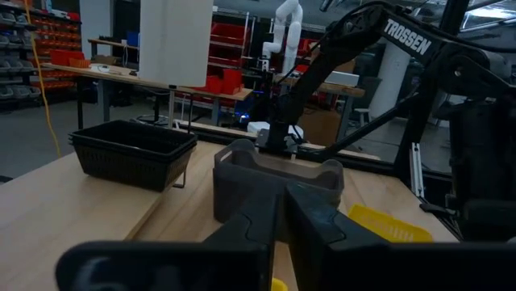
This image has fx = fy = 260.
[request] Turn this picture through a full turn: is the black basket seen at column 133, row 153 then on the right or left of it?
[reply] left
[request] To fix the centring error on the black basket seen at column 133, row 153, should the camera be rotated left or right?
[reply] left
